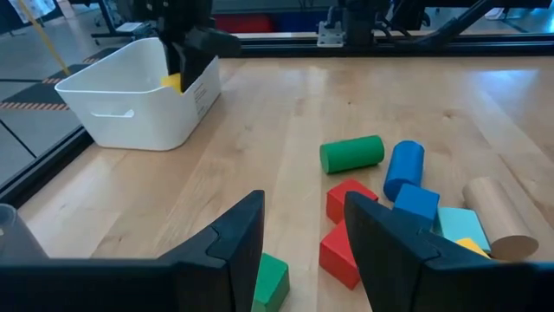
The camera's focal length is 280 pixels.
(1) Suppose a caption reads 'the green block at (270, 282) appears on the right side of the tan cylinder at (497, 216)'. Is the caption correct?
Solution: no
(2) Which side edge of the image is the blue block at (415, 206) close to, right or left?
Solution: right
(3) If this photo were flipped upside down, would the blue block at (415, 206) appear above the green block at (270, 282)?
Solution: no
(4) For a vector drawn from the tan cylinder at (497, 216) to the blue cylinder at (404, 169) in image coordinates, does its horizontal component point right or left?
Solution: left
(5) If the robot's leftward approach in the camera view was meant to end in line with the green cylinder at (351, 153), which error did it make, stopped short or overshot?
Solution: overshot
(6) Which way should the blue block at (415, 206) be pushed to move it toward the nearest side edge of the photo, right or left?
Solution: right
